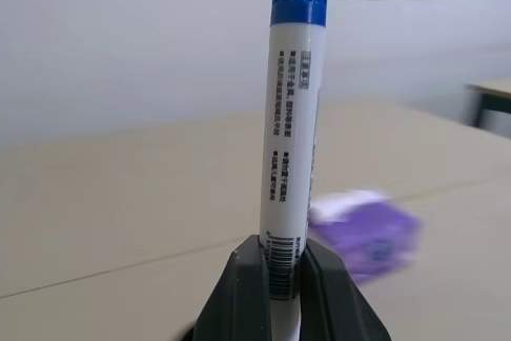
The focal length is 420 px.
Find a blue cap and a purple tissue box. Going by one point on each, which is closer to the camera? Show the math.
Blue cap: at (299, 1), depth: about 9.8 cm
Purple tissue box: at (373, 236), depth: about 42.8 cm
Compare the depths: 9.8 < 42.8
Closer to the camera: blue cap
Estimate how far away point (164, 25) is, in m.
1.132
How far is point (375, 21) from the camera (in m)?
1.515
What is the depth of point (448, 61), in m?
1.751
